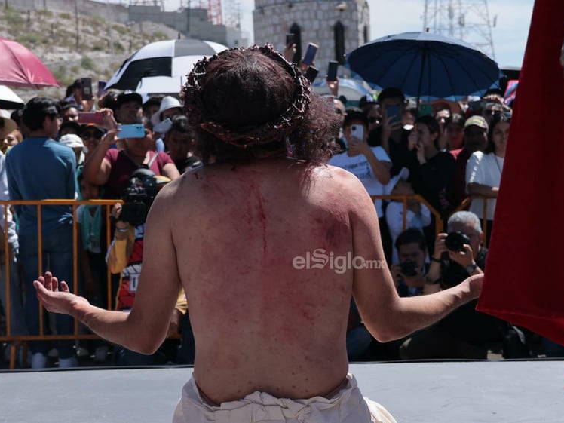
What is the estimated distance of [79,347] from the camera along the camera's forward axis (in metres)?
6.46

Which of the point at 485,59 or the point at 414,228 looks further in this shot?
the point at 485,59

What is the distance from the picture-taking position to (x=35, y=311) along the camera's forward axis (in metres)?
6.33

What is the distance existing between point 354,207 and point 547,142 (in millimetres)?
479

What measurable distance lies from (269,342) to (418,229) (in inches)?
166

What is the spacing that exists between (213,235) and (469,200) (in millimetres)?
4530

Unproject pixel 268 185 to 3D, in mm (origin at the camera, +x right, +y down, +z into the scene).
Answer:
(-32, -64, 2246)

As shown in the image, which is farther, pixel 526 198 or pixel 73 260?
pixel 73 260

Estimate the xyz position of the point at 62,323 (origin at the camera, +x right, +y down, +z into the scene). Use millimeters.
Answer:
(-1481, 757, 6251)

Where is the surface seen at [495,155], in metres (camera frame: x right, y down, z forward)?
(1.54, -0.40, 6.67)

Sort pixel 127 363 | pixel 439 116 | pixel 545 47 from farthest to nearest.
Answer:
pixel 439 116 → pixel 127 363 → pixel 545 47

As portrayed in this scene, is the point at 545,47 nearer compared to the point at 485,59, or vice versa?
the point at 545,47

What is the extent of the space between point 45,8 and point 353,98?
1801 inches

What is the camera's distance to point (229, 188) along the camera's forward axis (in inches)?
88.6

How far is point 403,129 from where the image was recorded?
7.77 meters

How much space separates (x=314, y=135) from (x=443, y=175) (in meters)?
4.67

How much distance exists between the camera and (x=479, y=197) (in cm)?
647

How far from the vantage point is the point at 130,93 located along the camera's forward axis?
7.39 meters

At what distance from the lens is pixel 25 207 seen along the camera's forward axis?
6225 millimetres

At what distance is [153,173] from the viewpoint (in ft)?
19.5

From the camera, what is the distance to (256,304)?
222 centimetres

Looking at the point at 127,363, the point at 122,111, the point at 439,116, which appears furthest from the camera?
the point at 439,116

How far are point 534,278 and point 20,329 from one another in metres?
4.86
